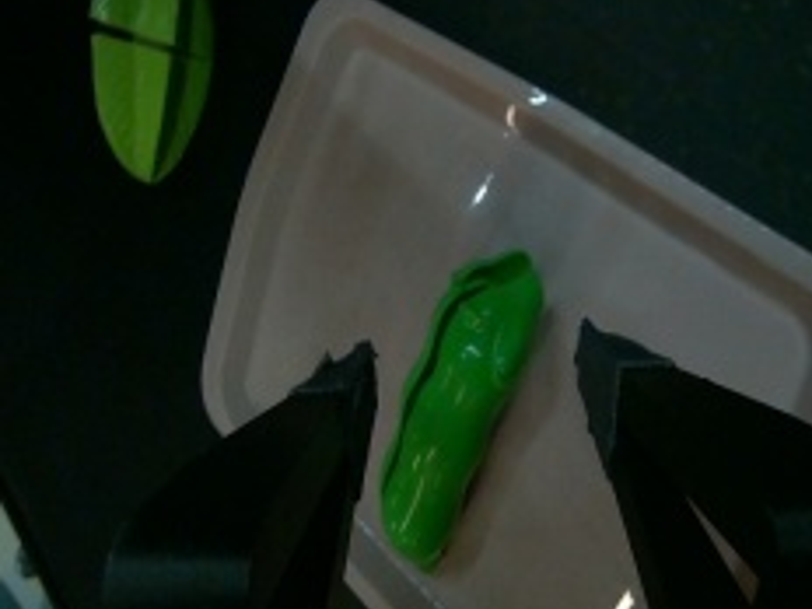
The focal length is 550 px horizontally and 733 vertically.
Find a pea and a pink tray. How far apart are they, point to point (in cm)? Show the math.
Pea: at (467, 411), depth ≈ 17.8 cm
Pink tray: at (334, 131), depth ≈ 23.4 cm
Offset in the image plane ≈ 9.7 cm
Depth offset = 23.4 − 17.8 = 5.6 cm
Distance = √(offset in the image plane² + depth offset²) = √(9.7² + 5.6²) = 11.2 cm
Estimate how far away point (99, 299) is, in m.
0.305
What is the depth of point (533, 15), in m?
0.197
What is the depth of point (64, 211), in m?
0.325
